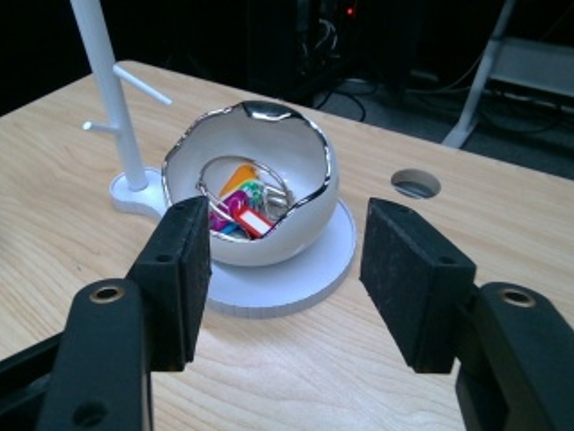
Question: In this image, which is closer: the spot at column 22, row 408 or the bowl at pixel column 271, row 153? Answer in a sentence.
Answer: Between the spot at column 22, row 408 and the bowl at pixel column 271, row 153, the lens is nearest to the spot at column 22, row 408.

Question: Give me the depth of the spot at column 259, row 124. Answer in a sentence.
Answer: In camera coordinates, the spot at column 259, row 124 has a depth of 328 millimeters.

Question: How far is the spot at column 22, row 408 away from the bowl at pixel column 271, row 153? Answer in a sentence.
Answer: In the real scene, the spot at column 22, row 408 and the bowl at pixel column 271, row 153 are separated by 318 millimeters, point to point.

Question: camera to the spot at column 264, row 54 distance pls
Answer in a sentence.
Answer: The spot at column 264, row 54 lies at roughly 1551 millimeters from the camera.

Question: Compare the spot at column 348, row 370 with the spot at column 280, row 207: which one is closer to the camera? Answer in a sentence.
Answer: Between the spot at column 280, row 207 and the spot at column 348, row 370, the nearer to the camera turns out to be the spot at column 348, row 370.

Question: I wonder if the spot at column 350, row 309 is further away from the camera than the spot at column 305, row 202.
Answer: yes

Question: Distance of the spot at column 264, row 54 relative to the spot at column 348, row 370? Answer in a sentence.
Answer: The spot at column 348, row 370 and the spot at column 264, row 54 are 1489 millimeters apart.

